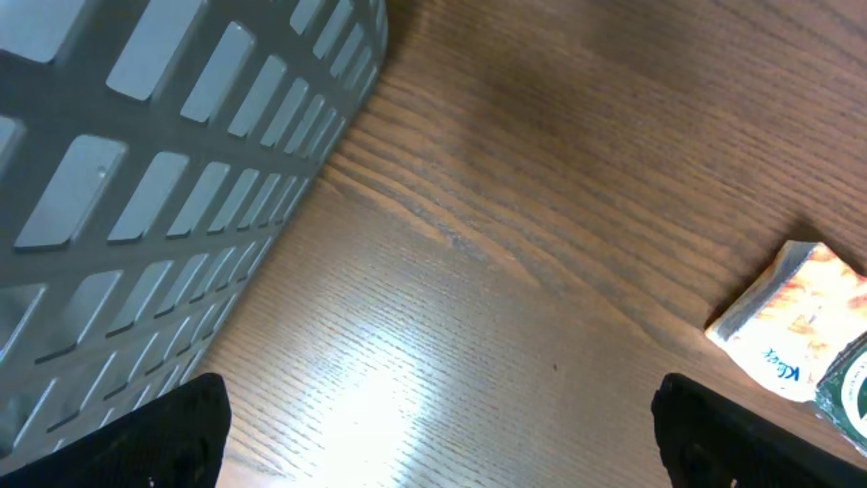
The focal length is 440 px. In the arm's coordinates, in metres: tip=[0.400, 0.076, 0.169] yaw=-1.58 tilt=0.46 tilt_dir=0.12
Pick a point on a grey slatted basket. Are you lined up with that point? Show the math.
Grey slatted basket: at (182, 102)
Where the gripper would land: (452, 298)
Offset right in the picture ≈ -0.069 m
Offset up in the picture ≈ 0.070 m
Picture right, in the arm's axes = (cos(yaw), sin(yaw)) = (cos(-1.58), sin(-1.58)) = (-0.009, -1.000)
Picture up, in the arm's axes = (-sin(yaw), cos(yaw)) = (1.000, -0.009)
Move = offset right × picture right + offset up × picture up = -0.069 × (-0.009, -1.000) + 0.070 × (1.000, -0.009) = (0.071, 0.068) m
Goal = tip + move = (0.400, 0.076) + (0.071, 0.068) = (0.471, 0.144) m
Length of the move = √(0.071² + 0.068²) = 0.098 m
Lined up (within 0.02 m)? 0.098 ≥ 0.02, so no
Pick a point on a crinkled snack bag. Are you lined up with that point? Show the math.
Crinkled snack bag: at (795, 319)
Where the gripper would land: (452, 298)
Offset right in the picture ≈ 0.183 m
Offset up in the picture ≈ -0.003 m
Picture right, in the arm's axes = (cos(yaw), sin(yaw)) = (cos(-1.58), sin(-1.58)) = (-0.009, -1.000)
Picture up, in the arm's axes = (-sin(yaw), cos(yaw)) = (1.000, -0.009)
Move = offset right × picture right + offset up × picture up = 0.183 × (-0.009, -1.000) + (-0.003) × (1.000, -0.009) = (-0.005, -0.183) m
Goal = tip + move = (0.400, 0.076) + (-0.005, -0.183) = (0.395, -0.107) m
Length of the move = √((-0.005)² + (-0.183)²) = 0.183 m
Lined up (within 0.02 m)? 0.183 ≥ 0.02, so no
